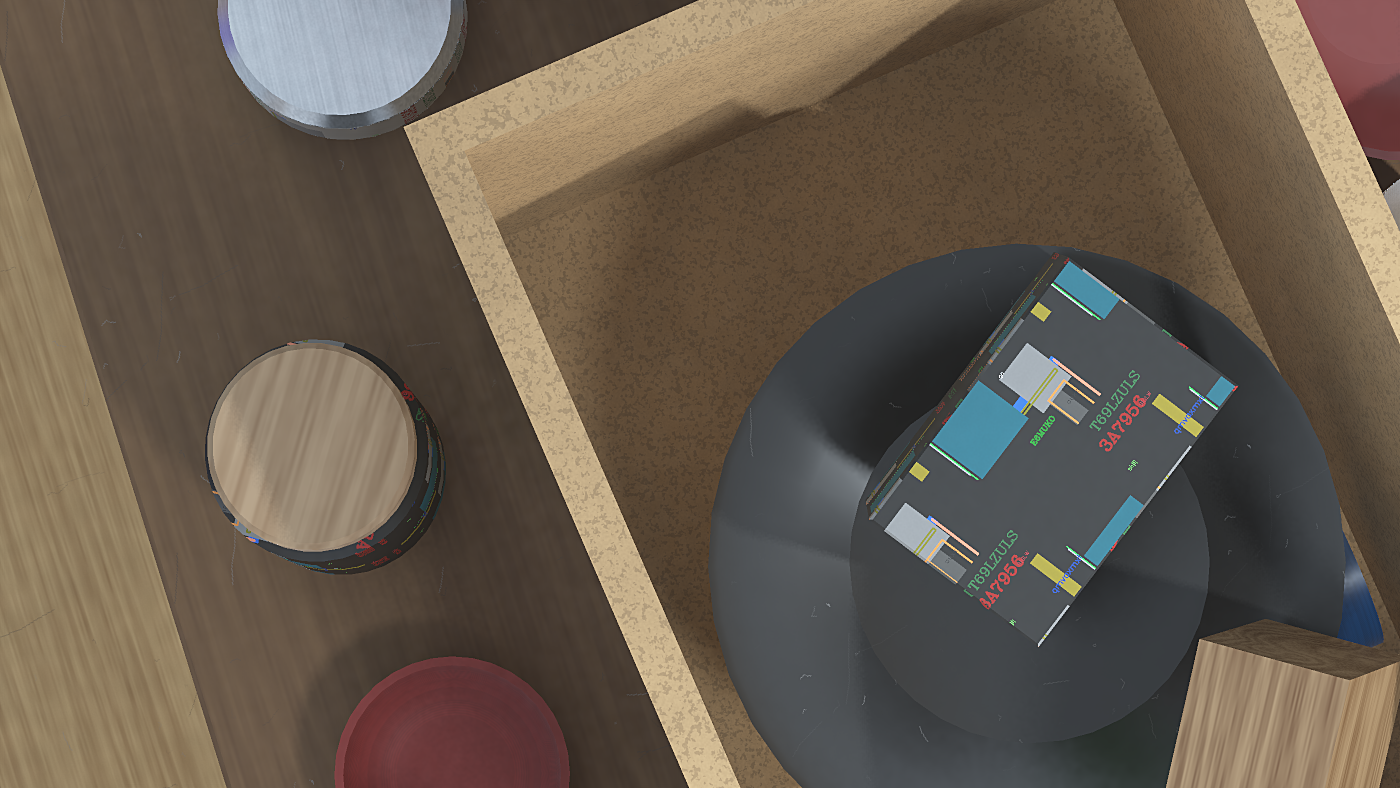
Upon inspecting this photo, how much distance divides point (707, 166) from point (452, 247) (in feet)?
0.309

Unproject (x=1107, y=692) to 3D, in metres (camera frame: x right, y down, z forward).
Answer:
(0.132, 0.097, 1.342)

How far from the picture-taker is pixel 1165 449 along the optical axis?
1.250m

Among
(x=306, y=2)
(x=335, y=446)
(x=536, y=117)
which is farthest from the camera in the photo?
(x=306, y=2)

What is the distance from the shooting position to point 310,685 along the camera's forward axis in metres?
1.441

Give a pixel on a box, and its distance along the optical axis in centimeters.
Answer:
(1048, 447), 125.0 centimeters

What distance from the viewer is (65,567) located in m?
2.345

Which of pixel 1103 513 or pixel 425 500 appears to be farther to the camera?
pixel 425 500

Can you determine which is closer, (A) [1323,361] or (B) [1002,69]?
(A) [1323,361]

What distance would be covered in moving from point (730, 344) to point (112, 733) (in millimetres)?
975

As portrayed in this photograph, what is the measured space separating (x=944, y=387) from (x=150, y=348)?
0.291 metres

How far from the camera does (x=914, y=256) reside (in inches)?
57.14

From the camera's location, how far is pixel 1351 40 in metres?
1.457

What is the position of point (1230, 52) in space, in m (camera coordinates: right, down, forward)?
(0.166, -0.107, 1.294)

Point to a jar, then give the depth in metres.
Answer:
(325, 457), 1.323 metres

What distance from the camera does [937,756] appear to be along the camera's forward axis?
4.427ft

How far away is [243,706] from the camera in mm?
1441

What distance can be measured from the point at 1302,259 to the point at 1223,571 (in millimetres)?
103

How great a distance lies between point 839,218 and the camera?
1453 mm
